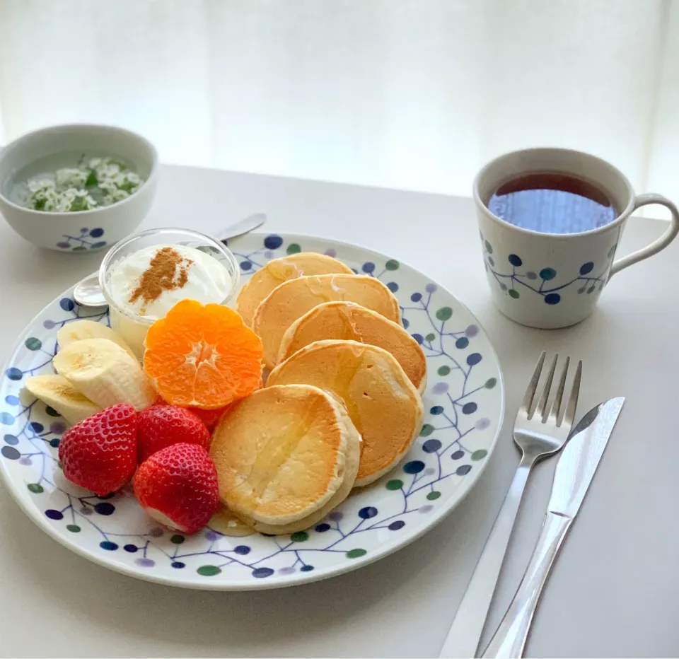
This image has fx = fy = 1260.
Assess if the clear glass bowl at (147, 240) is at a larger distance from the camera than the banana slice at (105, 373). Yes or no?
Yes.
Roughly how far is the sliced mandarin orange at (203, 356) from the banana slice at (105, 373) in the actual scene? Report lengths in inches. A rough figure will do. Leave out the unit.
2
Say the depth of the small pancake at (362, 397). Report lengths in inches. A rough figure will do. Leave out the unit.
23
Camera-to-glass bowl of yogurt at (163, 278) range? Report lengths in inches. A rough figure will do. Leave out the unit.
26
